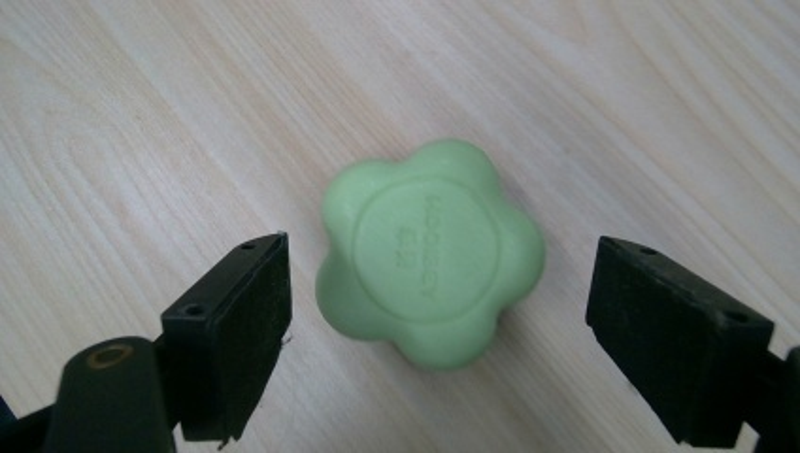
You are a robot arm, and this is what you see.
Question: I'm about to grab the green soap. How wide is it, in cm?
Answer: approx. 5.8 cm

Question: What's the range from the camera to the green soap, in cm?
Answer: approx. 10.8 cm

